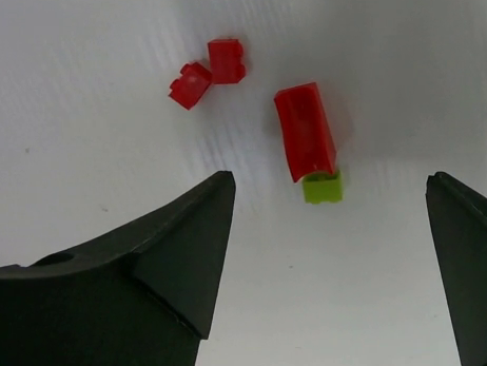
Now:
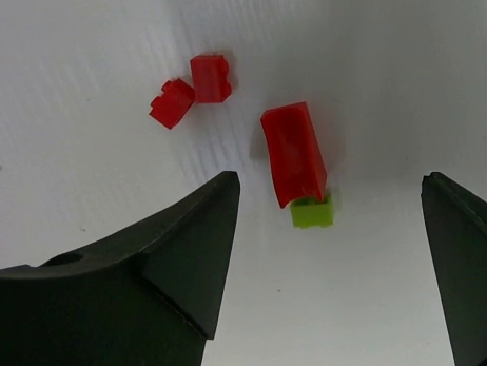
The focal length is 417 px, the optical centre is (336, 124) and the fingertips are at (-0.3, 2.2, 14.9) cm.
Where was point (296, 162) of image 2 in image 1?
[307, 140]
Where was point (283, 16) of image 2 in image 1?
[294, 3]
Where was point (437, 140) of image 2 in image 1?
[439, 117]
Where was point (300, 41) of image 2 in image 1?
[311, 25]
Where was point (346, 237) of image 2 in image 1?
[355, 212]
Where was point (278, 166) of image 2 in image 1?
[291, 143]
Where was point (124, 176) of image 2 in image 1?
[145, 156]
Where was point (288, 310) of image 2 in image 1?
[297, 285]
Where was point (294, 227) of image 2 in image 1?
[306, 202]
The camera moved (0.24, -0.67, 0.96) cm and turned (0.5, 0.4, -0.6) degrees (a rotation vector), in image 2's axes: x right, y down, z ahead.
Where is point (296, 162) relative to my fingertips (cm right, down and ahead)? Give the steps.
Same point in image 1: (307, 140)
Lens distortion: small
With the camera's turn undone = (307, 140) rotated by (-0.5, -0.4, 0.6) degrees = (304, 143)
Parallax in y = 143 − 162 = -19 px
Pixels from centre = 143 − 124 = 19 px
Depth = (focal length × move down − pixels from centre × move ahead) / parallax = (417 × (-0.67) − 19 × 0.96) / (-19) = (-279.39 − 18.24) / (-19) = -297.63 / (-19) = 15.7 cm
Right of the camera = (x − centre x) × depth / focal length = (296 − 336) × 15.7 / 417 = -1.5 cm
Down from the camera = (y − centre y) × depth / focal length = (162 − 124) × 15.7 / 417 = 1.4 cm
From the fingertips = (right, down, depth) − fingertips = (-1.5, 1.4, 15.7) − (-0.3, 2.2, 14.9) = (-1.2, -0.8, 0.8) cm
Between the fingers? maybe
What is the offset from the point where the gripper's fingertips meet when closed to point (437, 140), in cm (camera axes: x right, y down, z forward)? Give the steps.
Same point in image 1: (439, 117)
Lens distortion: small
With the camera's turn undone = (439, 117) rotated by (-0.5, -0.4, 0.6) degrees = (436, 122)
Parallax in y = 122 − 140 = -18 px
Pixels from centre = 122 − 124 = -2 px
Depth = (focal length × move down − pixels from centre × move ahead) / parallax = (417 × (-0.67) − (-2) × 0.96) / (-18) = (-279.39 − (-1.92)) / (-18) = -277.47 / (-18) = 15.4 cm
Right of the camera = (x − centre x) × depth / focal length = (437 − 336) × 15.4 / 417 = 3.7 cm
Down from the camera = (y − centre y) × depth / focal length = (140 − 124) × 15.4 / 417 = 0.6 cm
From the fingertips = (right, down, depth) − fingertips = (3.7, 0.6, 15.4) − (-0.3, 2.2, 14.9) = (4.0, -1.6, 0.5) cm
Between the fingers? maybe
